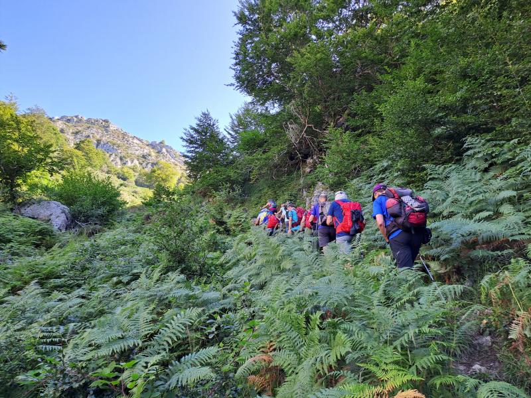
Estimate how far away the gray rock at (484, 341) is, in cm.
250.0
